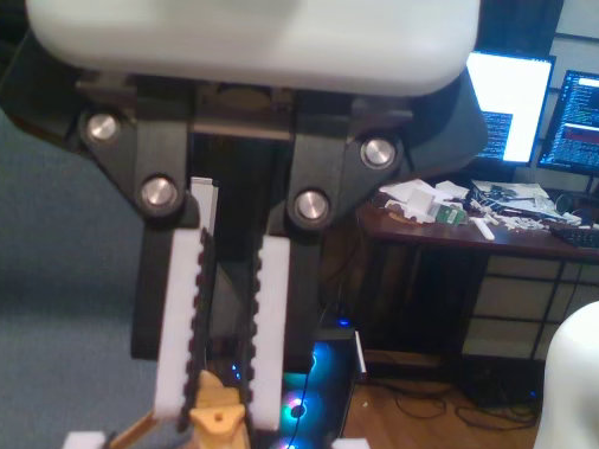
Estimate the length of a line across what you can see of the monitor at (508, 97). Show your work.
Physical size ≈ 29.4 cm
Edge pixels: (504, 162), (511, 55)
Size in the image = √((511 - 504)² + (162 - 55)²) = 107 px
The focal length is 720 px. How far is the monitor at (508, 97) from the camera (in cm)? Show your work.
Depth = focal length · physical size / size in the image = 720 · 29.4 / 107 = 197.8 cm
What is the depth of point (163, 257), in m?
0.153
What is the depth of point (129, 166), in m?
0.152
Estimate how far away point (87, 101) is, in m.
0.152
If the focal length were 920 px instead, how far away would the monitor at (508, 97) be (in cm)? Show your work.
Depth = focal length · physical size / size in the image = 920 · 29.4 / 107 = 252.8 cm
